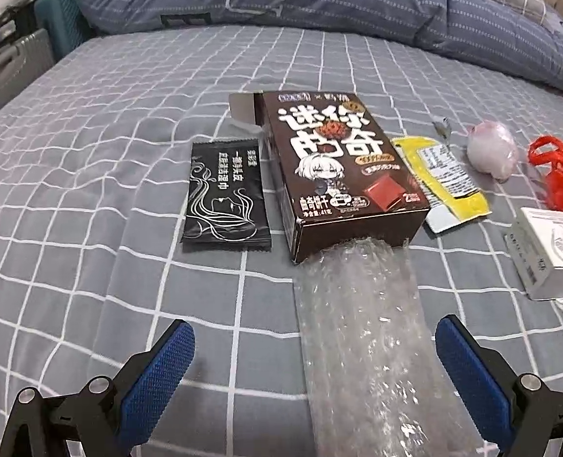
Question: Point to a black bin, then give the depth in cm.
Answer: No black bin in view

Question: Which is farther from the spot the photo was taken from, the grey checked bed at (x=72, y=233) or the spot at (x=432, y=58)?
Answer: spot at (x=432, y=58)

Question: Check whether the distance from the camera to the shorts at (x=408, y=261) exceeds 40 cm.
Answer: Not in frame

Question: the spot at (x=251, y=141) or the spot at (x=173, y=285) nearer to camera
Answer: spot at (x=173, y=285)

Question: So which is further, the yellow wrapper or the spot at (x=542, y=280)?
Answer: yellow wrapper

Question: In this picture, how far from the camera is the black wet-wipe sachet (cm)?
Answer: 21.9

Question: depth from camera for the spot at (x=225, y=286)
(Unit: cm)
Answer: 18.0

